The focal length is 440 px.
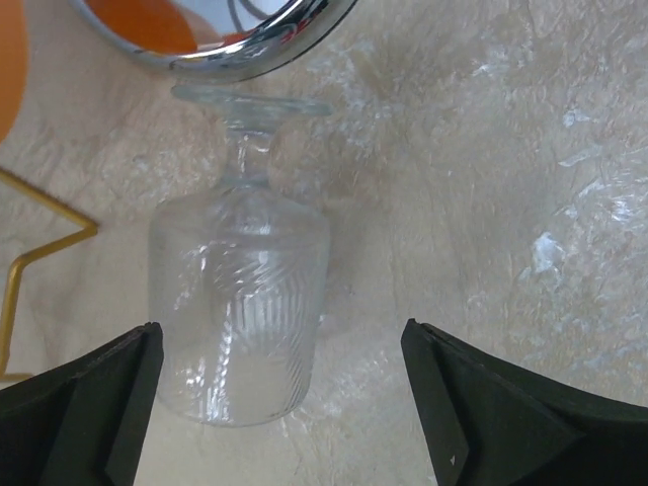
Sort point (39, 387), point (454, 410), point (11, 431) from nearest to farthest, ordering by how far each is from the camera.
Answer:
point (11, 431)
point (39, 387)
point (454, 410)

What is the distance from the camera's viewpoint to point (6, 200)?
22.2 centimetres

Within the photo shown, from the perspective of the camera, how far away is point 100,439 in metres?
0.093

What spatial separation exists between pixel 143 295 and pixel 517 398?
19.0cm

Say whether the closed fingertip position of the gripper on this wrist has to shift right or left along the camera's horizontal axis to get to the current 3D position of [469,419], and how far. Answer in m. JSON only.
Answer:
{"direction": "right", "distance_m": 0.046}

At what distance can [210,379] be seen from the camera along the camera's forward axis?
0.170 metres

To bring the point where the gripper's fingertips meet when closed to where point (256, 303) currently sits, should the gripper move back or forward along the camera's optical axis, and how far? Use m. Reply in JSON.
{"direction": "forward", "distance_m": 0.020}

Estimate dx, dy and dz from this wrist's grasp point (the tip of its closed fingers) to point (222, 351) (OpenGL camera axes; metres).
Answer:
(-0.026, -0.014, -0.021)

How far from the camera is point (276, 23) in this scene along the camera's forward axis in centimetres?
16.1

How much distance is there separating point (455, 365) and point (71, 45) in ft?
0.686

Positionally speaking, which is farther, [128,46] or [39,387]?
[128,46]

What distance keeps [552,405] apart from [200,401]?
5.26 inches

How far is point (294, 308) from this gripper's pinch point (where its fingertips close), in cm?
2.8

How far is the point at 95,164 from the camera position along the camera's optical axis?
20.7 centimetres

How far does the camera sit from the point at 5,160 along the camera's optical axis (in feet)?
0.708

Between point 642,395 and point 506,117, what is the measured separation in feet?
0.419

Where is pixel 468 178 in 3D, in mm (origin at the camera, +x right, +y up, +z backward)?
(57, 25, -179)

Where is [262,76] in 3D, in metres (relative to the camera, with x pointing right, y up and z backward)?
(-0.026, 0.069, -0.183)

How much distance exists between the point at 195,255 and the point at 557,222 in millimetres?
140

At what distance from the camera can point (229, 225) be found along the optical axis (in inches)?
6.41

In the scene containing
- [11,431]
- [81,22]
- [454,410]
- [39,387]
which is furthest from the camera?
[81,22]

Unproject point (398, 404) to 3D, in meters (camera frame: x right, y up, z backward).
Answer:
(0.035, -0.077, -0.211)

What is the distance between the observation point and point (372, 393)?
212 millimetres

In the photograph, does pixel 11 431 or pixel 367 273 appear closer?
pixel 11 431

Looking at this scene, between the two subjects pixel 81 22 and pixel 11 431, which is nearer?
pixel 11 431

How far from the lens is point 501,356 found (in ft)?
0.640
